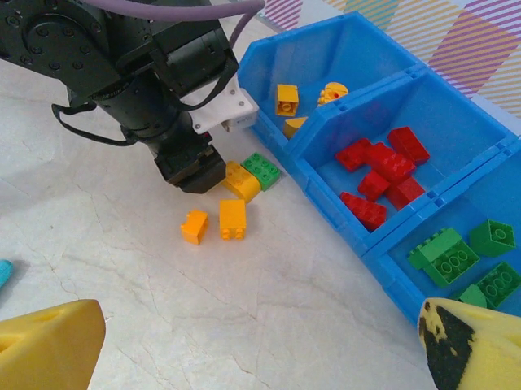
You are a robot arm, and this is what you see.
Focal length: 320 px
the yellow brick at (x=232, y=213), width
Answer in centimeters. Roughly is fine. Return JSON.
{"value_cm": 3}
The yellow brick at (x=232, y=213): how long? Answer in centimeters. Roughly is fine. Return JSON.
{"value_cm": 5}
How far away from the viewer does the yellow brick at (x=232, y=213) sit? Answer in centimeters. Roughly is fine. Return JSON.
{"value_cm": 39}
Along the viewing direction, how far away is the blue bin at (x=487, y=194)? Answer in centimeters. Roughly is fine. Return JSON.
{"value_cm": 44}
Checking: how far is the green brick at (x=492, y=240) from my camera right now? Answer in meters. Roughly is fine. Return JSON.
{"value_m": 0.40}
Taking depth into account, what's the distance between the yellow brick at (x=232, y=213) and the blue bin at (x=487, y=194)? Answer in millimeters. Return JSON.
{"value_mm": 356}
